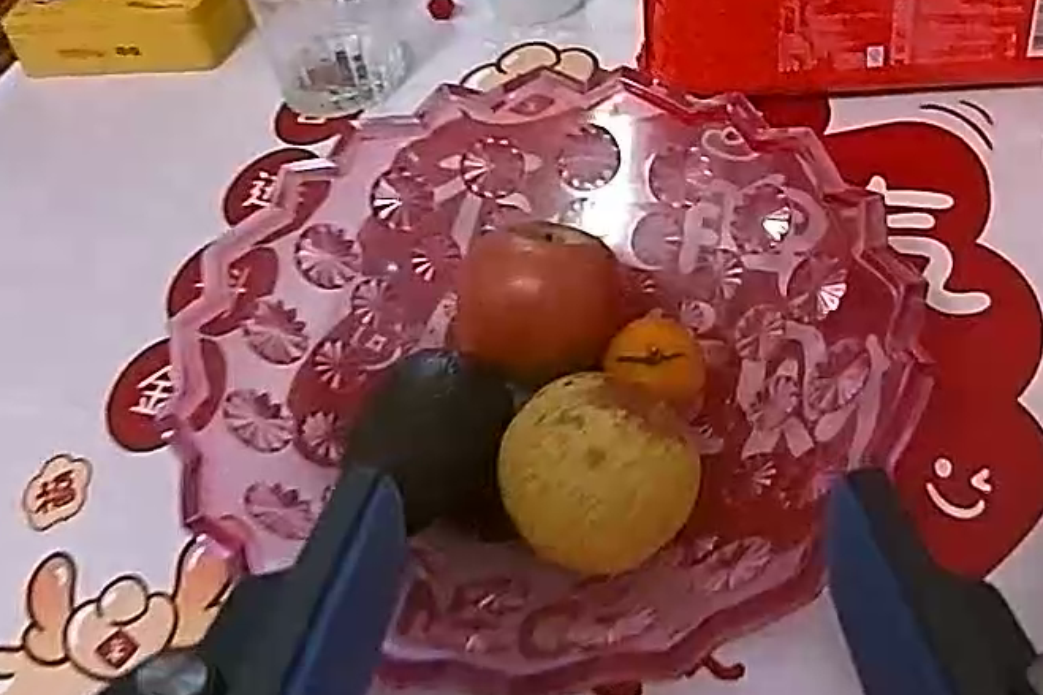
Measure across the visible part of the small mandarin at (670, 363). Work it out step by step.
True size ≈ 4.0 cm
Edges: (613, 336), (708, 382)
Apparent size = sqrt((708 - 613)^2 + (382 - 336)^2) = 106 px
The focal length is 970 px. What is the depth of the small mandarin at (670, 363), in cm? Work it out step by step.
Distance = focal length * true size / apparent size = 970 * 4.0 / 106 = 36.6 cm
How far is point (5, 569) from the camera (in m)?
0.345
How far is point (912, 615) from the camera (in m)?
0.088
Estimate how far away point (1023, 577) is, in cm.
32.2
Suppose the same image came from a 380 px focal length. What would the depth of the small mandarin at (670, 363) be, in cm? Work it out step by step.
Distance = focal length * true size / apparent size = 380 * 4.0 / 106 = 14.3 cm
